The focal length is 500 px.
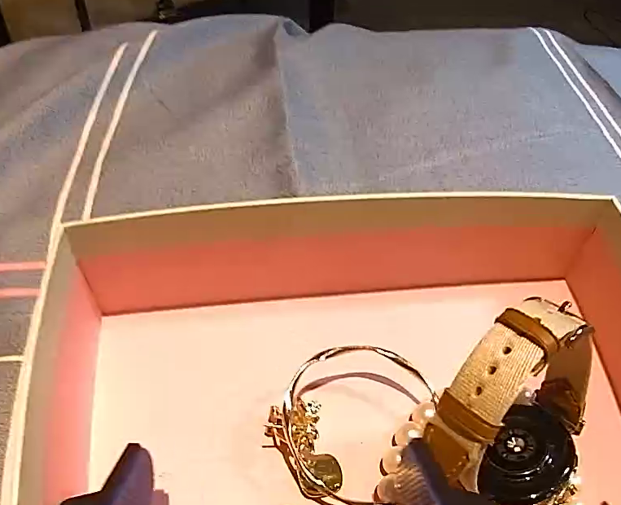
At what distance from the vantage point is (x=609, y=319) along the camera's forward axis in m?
0.171

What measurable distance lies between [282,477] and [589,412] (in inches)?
4.58

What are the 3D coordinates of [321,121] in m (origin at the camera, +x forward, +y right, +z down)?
(0.249, 0.006, -0.067)

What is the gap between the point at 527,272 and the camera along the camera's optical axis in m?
0.193

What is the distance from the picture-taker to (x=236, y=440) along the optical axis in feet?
0.491

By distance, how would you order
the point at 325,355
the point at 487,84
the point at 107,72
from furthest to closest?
the point at 487,84, the point at 107,72, the point at 325,355

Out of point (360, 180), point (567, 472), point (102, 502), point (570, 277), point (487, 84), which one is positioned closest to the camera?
point (102, 502)

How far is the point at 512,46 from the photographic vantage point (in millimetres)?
326

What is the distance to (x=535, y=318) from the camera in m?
0.115

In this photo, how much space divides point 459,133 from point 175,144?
0.479 ft

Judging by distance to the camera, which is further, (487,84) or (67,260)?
(487,84)

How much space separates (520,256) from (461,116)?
0.111 metres

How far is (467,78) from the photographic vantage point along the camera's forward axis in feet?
0.953

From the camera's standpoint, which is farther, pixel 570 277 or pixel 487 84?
pixel 487 84

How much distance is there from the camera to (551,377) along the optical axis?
14.2 centimetres

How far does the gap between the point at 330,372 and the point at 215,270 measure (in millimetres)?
53

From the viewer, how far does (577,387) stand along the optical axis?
13.4cm

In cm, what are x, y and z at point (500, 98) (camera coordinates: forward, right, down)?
(28.0, 11.5, -9.6)

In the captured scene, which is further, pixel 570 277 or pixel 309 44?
pixel 309 44

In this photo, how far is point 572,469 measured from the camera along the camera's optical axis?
127 millimetres

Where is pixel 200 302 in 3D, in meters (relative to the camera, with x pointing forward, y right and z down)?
(0.179, -0.040, 0.018)

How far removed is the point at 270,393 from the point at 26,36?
1.100 metres

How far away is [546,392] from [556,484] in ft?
0.101
